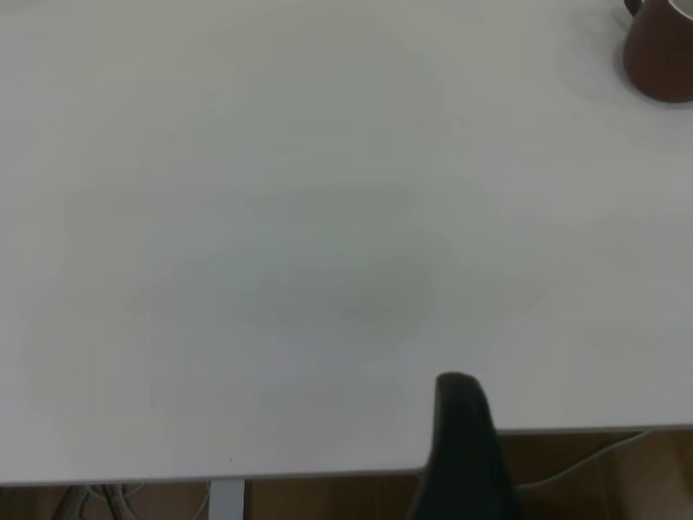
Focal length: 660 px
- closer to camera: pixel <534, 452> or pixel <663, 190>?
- Pixel <663, 190>.
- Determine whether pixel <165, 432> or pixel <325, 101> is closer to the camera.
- Pixel <165, 432>.
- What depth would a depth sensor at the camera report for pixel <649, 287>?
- 508 millimetres.
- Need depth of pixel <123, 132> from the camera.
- 574 millimetres.
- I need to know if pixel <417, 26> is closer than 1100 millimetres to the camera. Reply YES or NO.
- YES.
